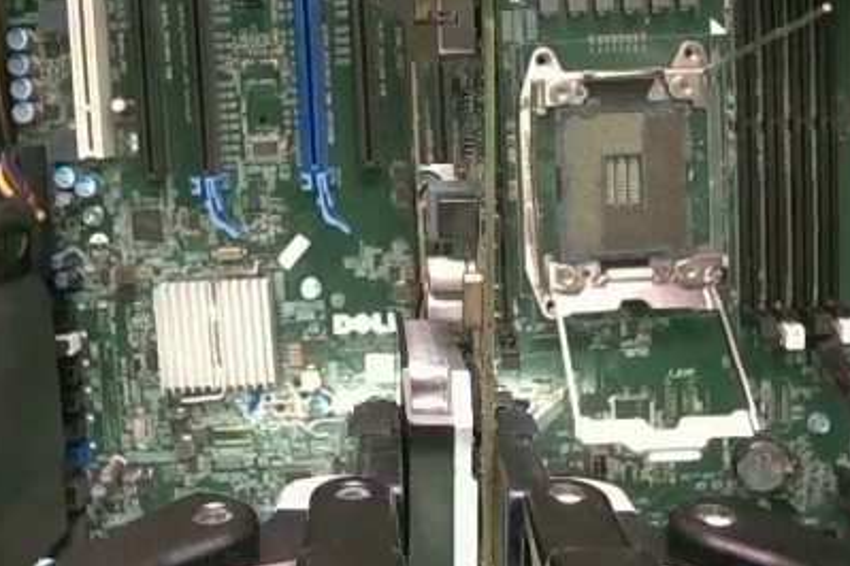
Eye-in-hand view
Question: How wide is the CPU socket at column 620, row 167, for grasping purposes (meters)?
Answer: Around 0.076 metres.

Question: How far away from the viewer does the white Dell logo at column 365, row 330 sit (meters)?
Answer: Around 0.323 metres.

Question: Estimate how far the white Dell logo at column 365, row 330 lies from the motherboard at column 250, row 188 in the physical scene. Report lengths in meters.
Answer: Around 0.070 metres.

